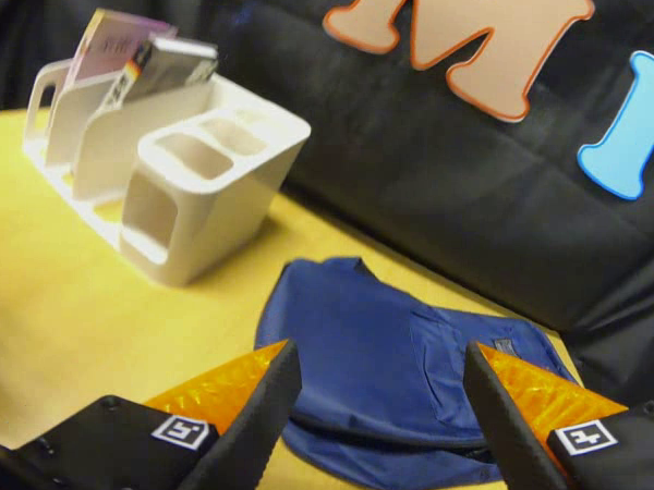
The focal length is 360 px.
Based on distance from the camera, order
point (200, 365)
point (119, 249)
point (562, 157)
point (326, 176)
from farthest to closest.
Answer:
point (326, 176), point (562, 157), point (119, 249), point (200, 365)

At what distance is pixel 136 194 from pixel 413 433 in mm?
321

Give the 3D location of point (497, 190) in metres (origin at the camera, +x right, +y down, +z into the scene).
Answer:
(0.280, -0.099, 0.520)

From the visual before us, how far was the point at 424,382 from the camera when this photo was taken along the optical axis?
0.28 metres

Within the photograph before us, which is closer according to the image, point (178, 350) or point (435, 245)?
point (178, 350)

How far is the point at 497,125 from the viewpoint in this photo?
462 millimetres

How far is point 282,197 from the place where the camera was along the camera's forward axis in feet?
2.08

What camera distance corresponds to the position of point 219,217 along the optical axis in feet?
1.04

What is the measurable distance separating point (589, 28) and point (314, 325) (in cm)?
59.3

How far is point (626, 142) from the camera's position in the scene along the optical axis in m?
0.40

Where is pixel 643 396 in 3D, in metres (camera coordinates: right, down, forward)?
(0.741, 0.490, 0.527)

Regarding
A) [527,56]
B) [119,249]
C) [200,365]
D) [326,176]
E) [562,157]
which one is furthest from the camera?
[326,176]

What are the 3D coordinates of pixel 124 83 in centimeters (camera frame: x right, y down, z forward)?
(-24.6, -19.3, 31.5)

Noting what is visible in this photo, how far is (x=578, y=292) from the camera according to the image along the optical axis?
0.58 metres

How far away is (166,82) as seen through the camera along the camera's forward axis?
354mm

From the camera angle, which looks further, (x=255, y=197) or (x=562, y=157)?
(x=562, y=157)

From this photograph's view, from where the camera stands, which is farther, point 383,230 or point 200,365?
point 383,230

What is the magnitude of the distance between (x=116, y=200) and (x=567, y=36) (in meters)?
0.68

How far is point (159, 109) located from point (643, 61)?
733mm

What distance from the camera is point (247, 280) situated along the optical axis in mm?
393

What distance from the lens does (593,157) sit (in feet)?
1.42

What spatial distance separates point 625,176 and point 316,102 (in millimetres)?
558

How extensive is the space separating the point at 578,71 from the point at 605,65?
5.4 cm
